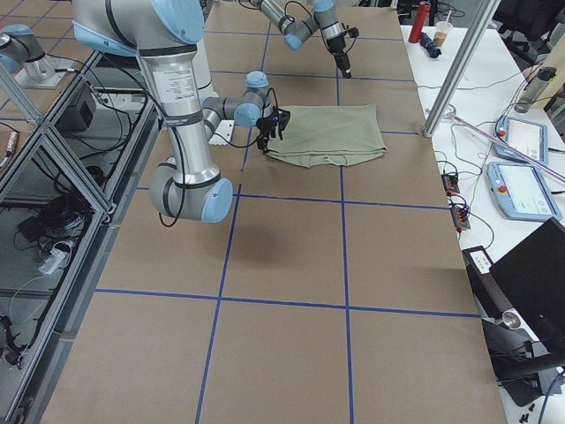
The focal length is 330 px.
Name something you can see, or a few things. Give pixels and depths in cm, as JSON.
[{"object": "white reacher grabber stick", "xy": [486, 134], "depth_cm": 158.4}, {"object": "black monitor stand", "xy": [523, 367], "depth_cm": 89.7}, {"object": "aluminium frame post", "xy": [470, 45], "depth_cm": 109.4}, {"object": "paper coffee cup", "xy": [443, 28], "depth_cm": 200.8}, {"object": "folded dark blue umbrella", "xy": [426, 42], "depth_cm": 202.7}, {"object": "red water bottle", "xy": [423, 13], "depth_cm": 193.5}]
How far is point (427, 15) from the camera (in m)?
1.93
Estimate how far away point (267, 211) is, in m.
1.21
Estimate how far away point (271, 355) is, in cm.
92.7
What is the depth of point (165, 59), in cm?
63.4
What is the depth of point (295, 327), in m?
0.97
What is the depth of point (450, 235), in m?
1.15
